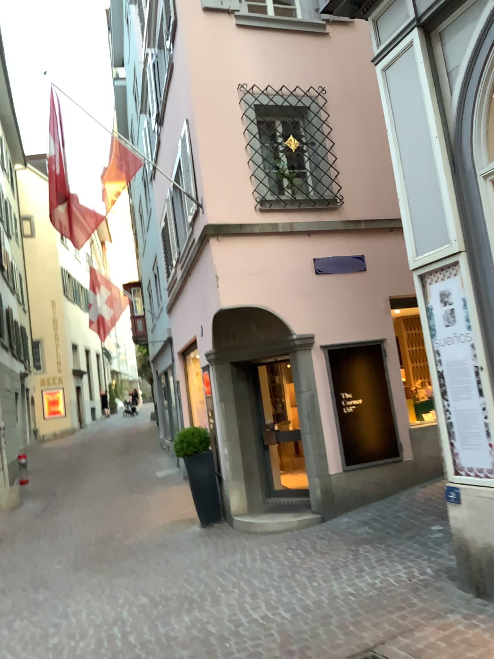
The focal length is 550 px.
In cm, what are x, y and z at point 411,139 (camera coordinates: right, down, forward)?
(124, -137, 413)

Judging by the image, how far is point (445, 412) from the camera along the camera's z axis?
13.1 ft

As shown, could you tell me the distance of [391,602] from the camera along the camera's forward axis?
12.6 ft

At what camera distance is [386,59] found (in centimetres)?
434

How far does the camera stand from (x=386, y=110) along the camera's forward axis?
4.41 meters

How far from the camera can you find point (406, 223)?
419 cm

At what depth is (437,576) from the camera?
414cm

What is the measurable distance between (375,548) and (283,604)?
49.7 inches

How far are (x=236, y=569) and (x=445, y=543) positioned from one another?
184 cm

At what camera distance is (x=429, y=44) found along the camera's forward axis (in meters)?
4.01

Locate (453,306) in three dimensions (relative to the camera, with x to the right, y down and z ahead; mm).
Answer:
(1468, -114, 3916)

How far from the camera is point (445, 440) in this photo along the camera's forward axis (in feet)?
13.3

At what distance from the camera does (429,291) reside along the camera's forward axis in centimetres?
409

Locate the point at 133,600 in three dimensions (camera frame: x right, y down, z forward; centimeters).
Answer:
(-94, 232, 462)
